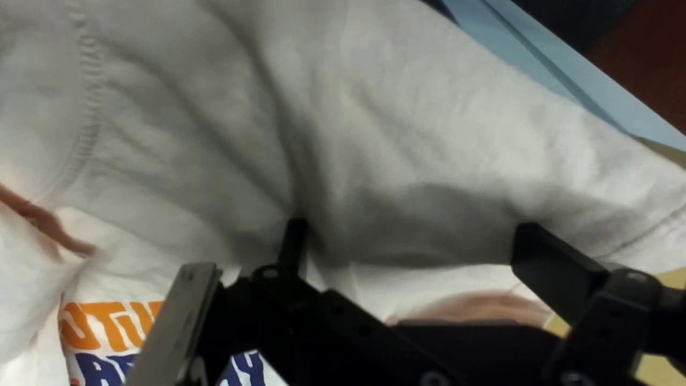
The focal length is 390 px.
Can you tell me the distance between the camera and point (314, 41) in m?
0.121

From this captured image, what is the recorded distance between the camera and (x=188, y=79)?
0.128m

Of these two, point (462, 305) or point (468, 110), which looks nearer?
point (468, 110)

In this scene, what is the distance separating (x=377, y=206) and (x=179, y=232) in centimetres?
8.3

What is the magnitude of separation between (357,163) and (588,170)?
80 millimetres

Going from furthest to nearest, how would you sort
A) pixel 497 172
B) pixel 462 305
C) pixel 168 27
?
pixel 462 305, pixel 497 172, pixel 168 27

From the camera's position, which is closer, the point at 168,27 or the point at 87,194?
the point at 168,27

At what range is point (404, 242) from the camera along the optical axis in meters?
0.159

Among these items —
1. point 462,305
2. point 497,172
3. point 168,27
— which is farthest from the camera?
point 462,305

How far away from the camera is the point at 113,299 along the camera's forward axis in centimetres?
19.1

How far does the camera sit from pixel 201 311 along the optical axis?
0.096 metres

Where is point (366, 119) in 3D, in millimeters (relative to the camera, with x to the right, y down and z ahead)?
(8, -25, 134)

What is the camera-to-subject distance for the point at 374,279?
0.170 m

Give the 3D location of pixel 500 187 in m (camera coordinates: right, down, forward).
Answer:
(0.056, -0.002, 0.140)

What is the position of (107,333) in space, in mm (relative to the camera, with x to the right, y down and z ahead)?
(-124, 73, 207)

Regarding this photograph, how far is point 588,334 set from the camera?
8.3cm

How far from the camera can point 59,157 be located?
14.4 centimetres

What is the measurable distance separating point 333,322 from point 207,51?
0.091m

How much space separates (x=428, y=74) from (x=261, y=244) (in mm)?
96

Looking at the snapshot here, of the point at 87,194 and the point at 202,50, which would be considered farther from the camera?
the point at 87,194

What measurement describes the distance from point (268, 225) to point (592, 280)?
0.115 meters

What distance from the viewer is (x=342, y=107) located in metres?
0.132

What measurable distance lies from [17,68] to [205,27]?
0.061 m
